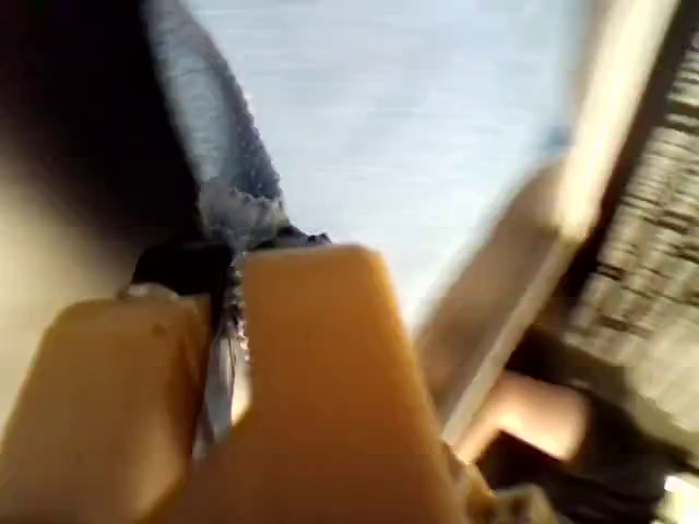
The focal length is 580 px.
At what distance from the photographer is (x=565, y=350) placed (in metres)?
1.176
